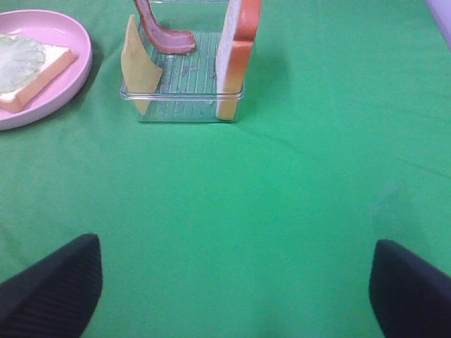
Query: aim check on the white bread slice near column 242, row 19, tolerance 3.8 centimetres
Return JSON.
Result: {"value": false}
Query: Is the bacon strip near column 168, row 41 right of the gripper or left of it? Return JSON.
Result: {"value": "left"}
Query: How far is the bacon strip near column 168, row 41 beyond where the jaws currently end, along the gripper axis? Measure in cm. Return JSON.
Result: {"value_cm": 43.4}
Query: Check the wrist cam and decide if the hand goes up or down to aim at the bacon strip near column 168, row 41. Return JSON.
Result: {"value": "up"}
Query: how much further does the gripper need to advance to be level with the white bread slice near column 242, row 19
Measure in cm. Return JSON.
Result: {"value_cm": 26.6}
